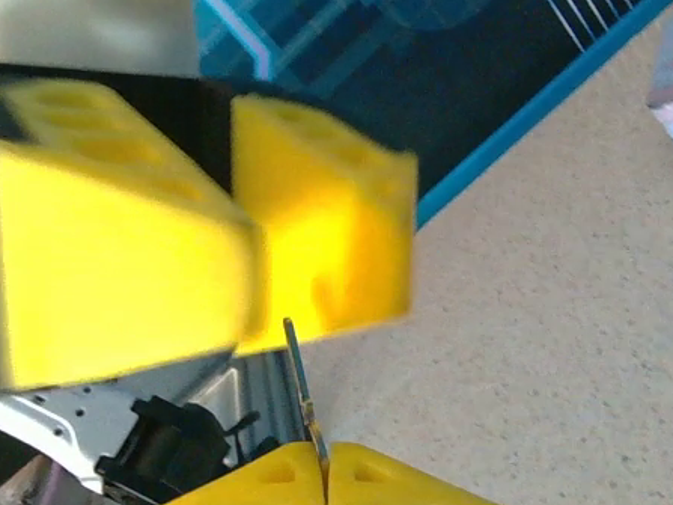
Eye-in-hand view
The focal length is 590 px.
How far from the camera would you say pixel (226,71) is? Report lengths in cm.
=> 66 cm.
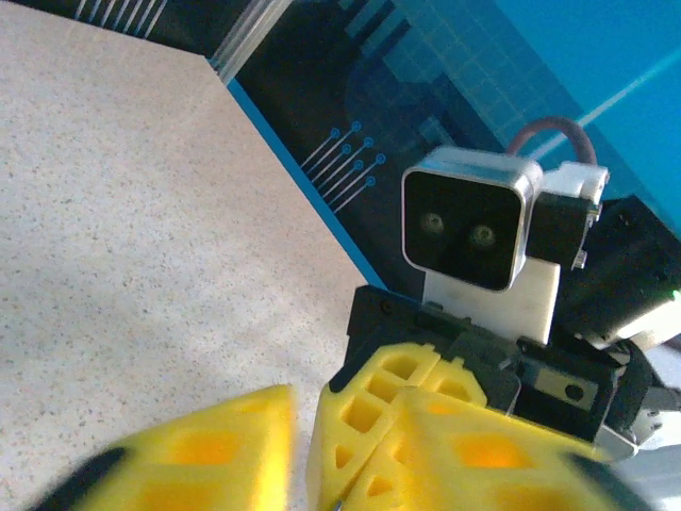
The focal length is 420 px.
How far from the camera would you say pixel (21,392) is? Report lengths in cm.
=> 28 cm.
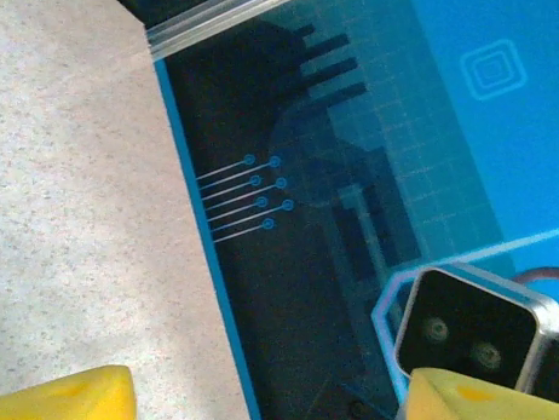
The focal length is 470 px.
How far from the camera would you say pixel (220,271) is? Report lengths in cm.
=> 76 cm.
